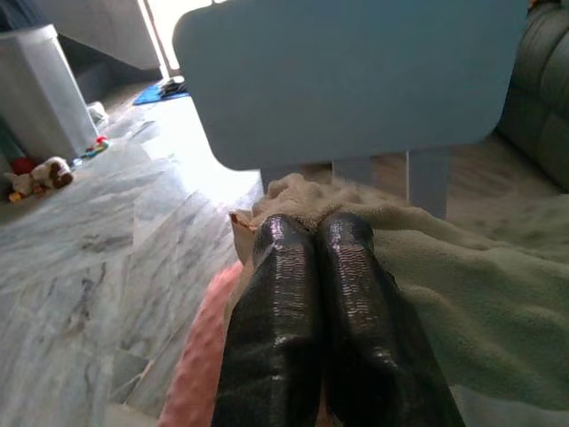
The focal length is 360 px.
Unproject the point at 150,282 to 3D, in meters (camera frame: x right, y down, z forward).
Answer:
(-0.378, 0.187, 0.989)

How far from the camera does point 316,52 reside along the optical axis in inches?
14.87

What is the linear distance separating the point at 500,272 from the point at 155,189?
1.400 metres

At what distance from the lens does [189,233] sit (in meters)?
1.128

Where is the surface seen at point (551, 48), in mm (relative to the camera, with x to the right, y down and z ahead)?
(633, -400, 870)

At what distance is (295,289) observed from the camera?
6.3 centimetres

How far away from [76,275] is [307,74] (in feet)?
3.229

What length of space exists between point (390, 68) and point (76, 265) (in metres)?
1.077

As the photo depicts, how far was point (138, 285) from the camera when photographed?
0.990 m

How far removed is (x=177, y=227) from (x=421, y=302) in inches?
44.71

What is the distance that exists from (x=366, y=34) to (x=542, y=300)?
0.342 meters

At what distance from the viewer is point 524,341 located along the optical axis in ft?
0.300

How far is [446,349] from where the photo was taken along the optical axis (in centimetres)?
9.2

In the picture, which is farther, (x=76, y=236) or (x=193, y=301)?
(x=76, y=236)

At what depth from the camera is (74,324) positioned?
918mm

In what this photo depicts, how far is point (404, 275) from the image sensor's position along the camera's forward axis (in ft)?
0.349

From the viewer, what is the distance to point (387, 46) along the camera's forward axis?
0.373 metres

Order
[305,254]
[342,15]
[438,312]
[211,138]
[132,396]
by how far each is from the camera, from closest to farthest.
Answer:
1. [305,254]
2. [438,312]
3. [342,15]
4. [211,138]
5. [132,396]

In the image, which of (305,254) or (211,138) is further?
(211,138)

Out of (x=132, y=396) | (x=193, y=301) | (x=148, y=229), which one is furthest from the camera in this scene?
(x=148, y=229)

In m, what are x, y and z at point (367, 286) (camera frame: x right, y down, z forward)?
(0.014, 0.013, 0.063)

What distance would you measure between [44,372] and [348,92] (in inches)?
35.97

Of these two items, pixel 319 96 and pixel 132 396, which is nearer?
pixel 319 96
